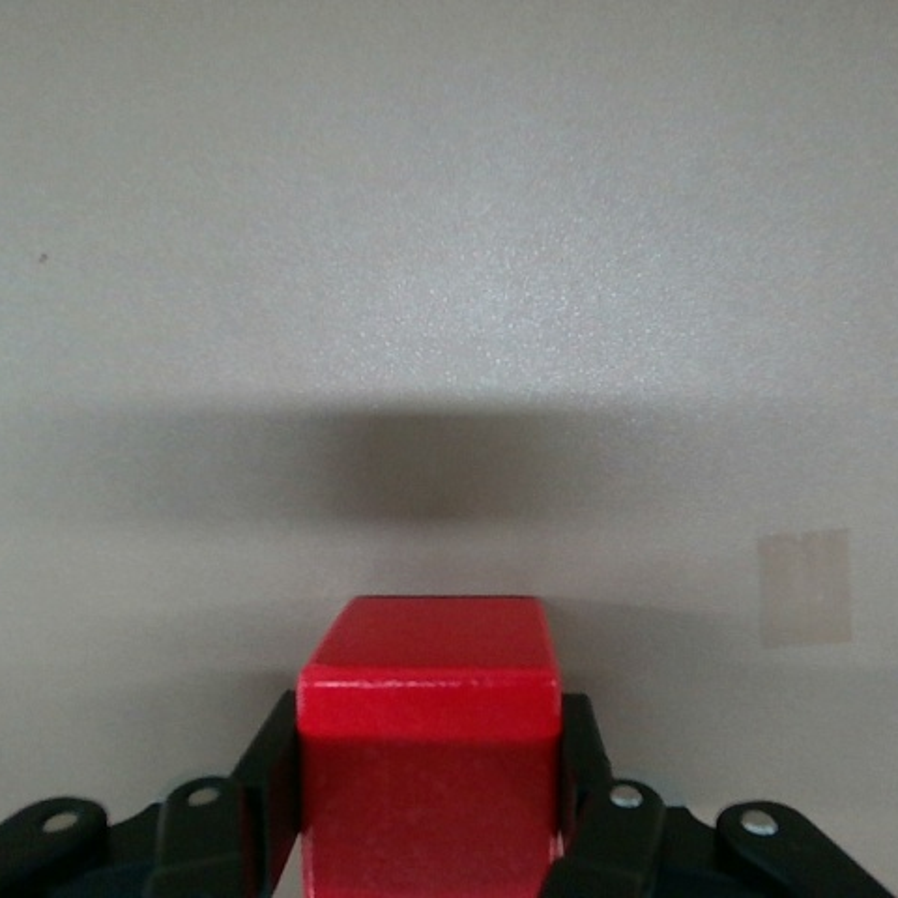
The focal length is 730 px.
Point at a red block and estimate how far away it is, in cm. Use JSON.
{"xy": [429, 696], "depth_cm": 13.2}
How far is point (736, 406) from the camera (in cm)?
17.6
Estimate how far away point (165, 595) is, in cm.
17.8
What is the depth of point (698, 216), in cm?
17.2
